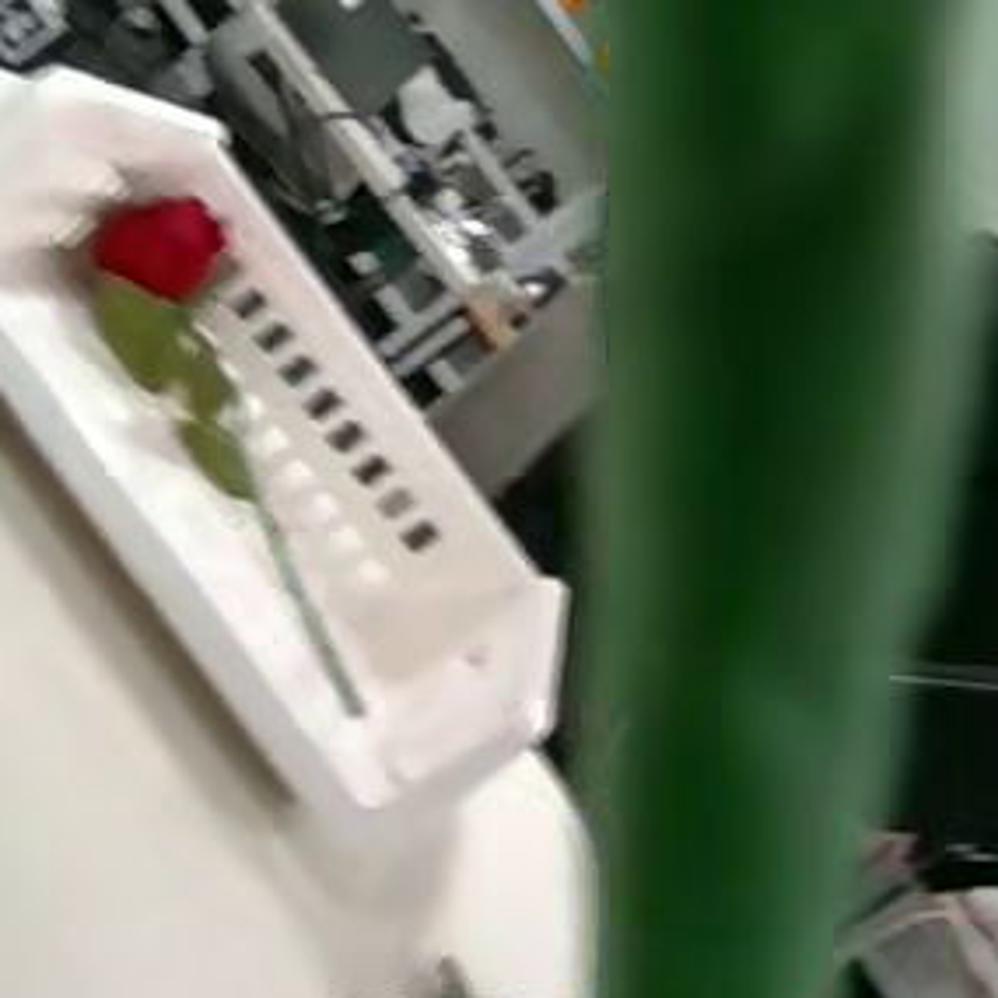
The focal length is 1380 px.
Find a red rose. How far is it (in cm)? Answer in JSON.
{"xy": [169, 250], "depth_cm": 75.3}
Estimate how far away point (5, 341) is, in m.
0.585
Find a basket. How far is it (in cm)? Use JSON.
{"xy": [369, 470], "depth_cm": 83.4}
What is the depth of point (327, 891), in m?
0.599
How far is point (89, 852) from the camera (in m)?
0.469
